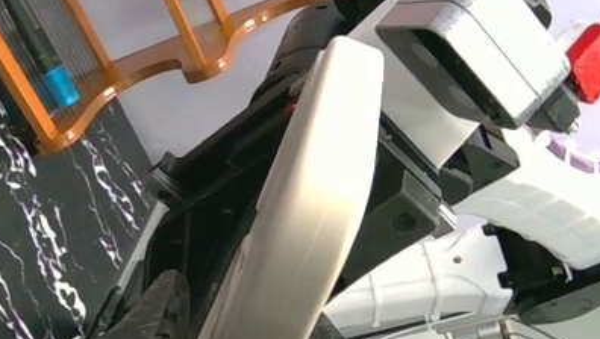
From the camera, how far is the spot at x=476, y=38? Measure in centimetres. 17.9 cm
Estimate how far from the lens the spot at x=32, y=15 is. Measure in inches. 21.3 in
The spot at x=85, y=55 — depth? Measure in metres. 0.650 m
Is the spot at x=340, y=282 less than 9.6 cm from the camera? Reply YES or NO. NO
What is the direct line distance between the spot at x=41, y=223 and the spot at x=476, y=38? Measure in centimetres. 43.1 cm
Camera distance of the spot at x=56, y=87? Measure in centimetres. 54.7 cm
